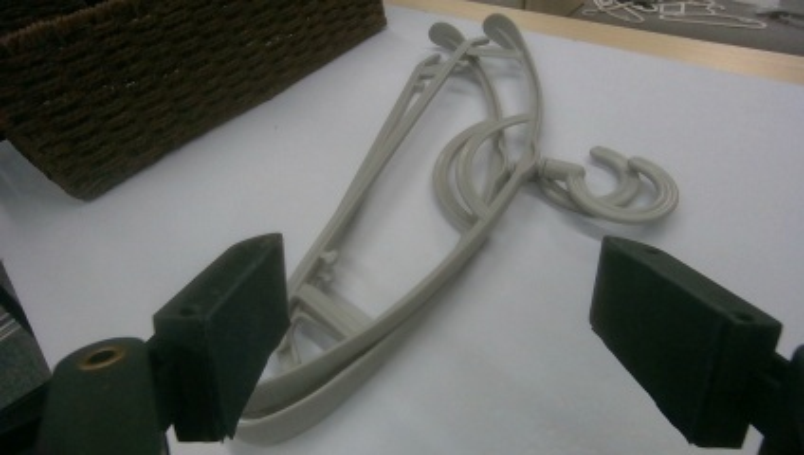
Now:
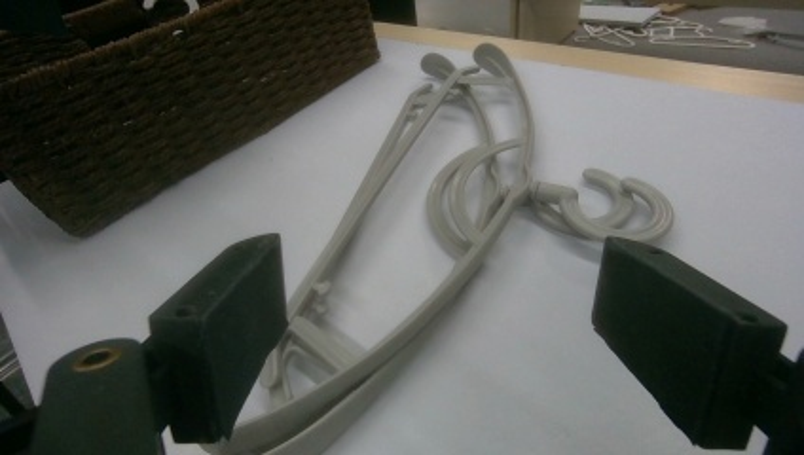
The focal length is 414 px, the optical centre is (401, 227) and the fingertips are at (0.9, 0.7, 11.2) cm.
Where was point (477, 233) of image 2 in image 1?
[484, 207]
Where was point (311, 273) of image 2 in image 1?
[318, 243]
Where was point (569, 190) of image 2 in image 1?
[576, 167]
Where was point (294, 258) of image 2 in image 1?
[300, 228]
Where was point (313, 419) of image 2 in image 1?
[321, 384]
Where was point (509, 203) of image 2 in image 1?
[515, 179]
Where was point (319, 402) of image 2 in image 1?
[326, 368]
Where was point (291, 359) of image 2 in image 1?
[298, 325]
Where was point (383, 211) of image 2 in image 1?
[390, 182]
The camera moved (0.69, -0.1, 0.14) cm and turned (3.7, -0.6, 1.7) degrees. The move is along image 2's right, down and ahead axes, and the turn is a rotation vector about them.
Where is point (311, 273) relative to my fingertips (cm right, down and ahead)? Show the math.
Same point in image 1: (318, 243)
Lens distortion: small
Corrected for the turn = (318, 243) rotated by (-3.7, 0.6, -1.7) degrees = (323, 272)
Parallax in x = 323 - 311 = 12 px
Pixels from centre = 323 - 401 = -78 px
Depth = (focal length · move right - pixels from centre · move ahead) / parallax = (414 · 0.69 - (-78) · 0.14) / 12 = (285.66 - (-10.92)) / 12 = 296.58 / 12 = 24.7 cm
Right of the camera = (x - centre x) · depth / focal length = (311 - 401) · 24.7 / 414 = -5.4 cm
Down from the camera = (y - centre y) · depth / focal length = (273 - 227) · 24.7 / 414 = 2.7 cm
Offset = (right, down, depth) - fingertips = (-5.4, 2.7, 24.7) - (0.9, 0.7, 11.2) = (-6.3, 2.0, 13.5) cm
Between the fingers? no
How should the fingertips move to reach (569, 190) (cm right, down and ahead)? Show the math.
Same point in image 1: (576, 167)
Lens distortion: small
Corrected for the turn = (576, 167) rotated by (-3.7, 0.6, -1.7) degrees = (578, 189)
Parallax in x = 578 - 569 = 9 px, too small to triangulate
Depth ≈ 26.1 cm
Right of the camera = (x - centre x) · depth / focal length = (569 - 401) · 26.1 / 414 = 10.6 cm
Down from the camera = (y - centre y) · depth / focal length = (190 - 227) · 26.1 / 414 = -2.3 cm
Offset = (right, down, depth) - fingertips = (10.6, -2.3, 26.1) - (0.9, 0.7, 11.2) = (9.7, -3.0, 14.9) cm
Between the fingers? no
